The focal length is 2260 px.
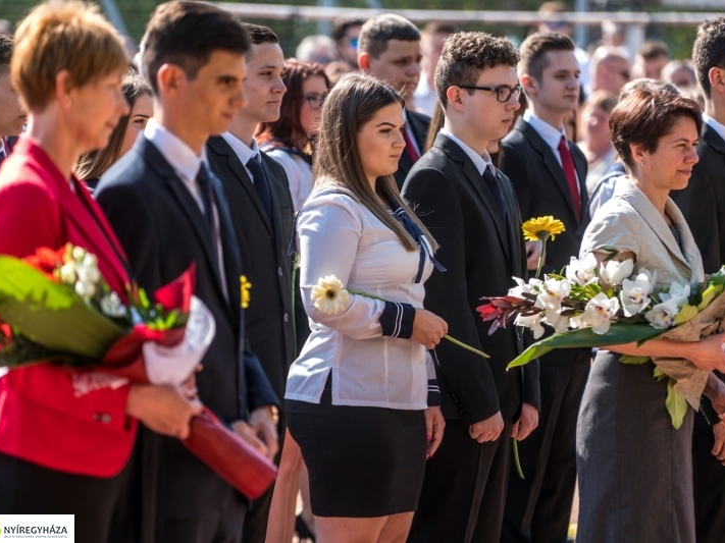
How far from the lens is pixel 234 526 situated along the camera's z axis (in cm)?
621

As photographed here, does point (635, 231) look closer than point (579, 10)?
Yes

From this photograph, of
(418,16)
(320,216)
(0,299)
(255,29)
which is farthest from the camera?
(418,16)

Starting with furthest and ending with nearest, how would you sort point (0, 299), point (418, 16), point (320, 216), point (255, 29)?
point (418, 16) > point (255, 29) > point (320, 216) > point (0, 299)

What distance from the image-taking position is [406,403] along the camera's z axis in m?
8.17

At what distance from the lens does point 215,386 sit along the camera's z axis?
593 centimetres

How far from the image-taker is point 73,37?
5.44m

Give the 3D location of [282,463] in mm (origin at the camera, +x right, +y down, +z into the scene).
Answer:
(-390, 939, 11074)

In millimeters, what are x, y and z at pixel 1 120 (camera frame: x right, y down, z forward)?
(-1512, -632, 9481)

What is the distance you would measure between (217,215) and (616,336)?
92.7 inches

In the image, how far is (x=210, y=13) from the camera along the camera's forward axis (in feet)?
19.4

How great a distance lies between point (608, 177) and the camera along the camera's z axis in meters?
11.4

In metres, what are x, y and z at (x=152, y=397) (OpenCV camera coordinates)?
(-0.49, 0.29, 5.27)

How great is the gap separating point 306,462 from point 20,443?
9.35 ft

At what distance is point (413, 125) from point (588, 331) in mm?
4842

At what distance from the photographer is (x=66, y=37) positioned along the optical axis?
17.8 feet

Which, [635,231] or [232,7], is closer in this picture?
[635,231]

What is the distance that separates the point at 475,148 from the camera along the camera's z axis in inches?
380

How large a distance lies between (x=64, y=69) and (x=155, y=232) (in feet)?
1.74

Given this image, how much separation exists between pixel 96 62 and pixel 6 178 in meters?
0.37

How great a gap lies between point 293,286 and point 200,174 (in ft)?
13.2

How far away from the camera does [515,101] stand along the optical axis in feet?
32.4

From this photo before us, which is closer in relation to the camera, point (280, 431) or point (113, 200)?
point (113, 200)
